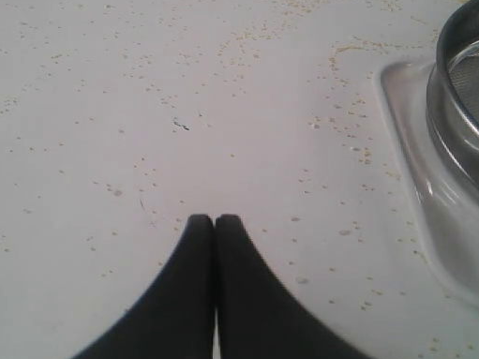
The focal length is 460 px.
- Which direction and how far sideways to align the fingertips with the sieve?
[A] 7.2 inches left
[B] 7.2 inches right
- B
